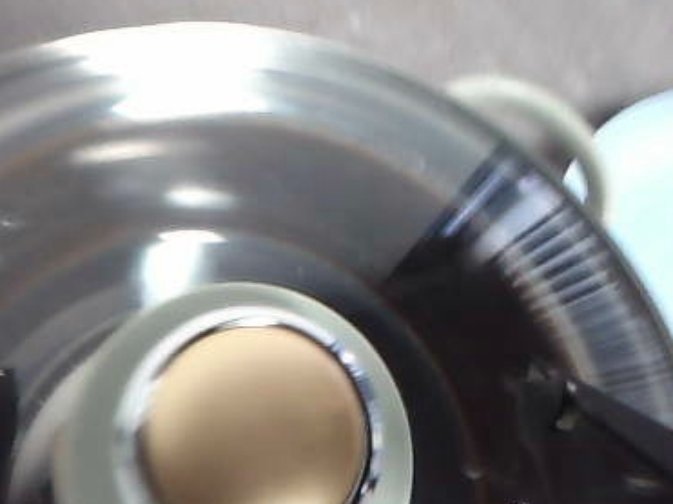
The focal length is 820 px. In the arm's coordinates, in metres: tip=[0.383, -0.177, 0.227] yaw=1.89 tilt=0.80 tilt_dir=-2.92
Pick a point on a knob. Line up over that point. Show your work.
Knob: at (242, 470)
Spot straight below the gripper: (269, 439)
Offset right in the picture ~ -0.005 m
Offset up in the picture ~ -0.005 m
Picture right, in the arm's axes = (cos(yaw), sin(yaw)) = (cos(1.89), sin(1.89)) = (-0.314, 0.949)
Picture up, in the arm's axes = (-sin(yaw), cos(yaw)) = (-0.949, -0.314)
Move = offset right * picture right + offset up * picture up = -0.005 * (-0.314, 0.949) + (-0.005) * (-0.949, -0.314) = (0.006, -0.003) m
Goal = tip + move = (0.383, -0.177) + (0.006, -0.003) = (0.389, -0.180) m
Distance to move = sqrt(0.006**2 + (-0.003)**2) = 0.007 m
Lined up to begin with (within 0.02 m)? 0.007 < 0.02, so yes
